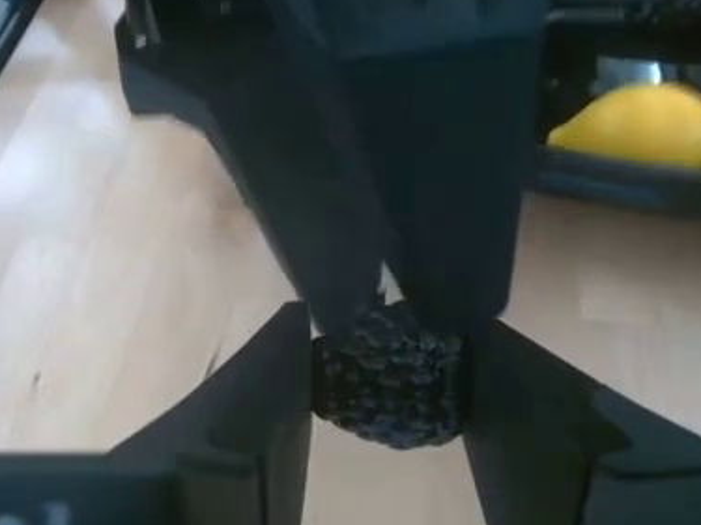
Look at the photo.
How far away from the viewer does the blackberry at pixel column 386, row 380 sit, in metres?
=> The depth is 0.092 metres.
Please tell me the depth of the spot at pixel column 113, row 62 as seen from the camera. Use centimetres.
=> About 39.7 centimetres from the camera.
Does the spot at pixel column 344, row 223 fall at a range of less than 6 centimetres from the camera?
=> No.
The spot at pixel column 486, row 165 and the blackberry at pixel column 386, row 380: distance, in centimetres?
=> Straight line: 3.6 centimetres.
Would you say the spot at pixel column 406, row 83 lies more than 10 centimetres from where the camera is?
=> No.
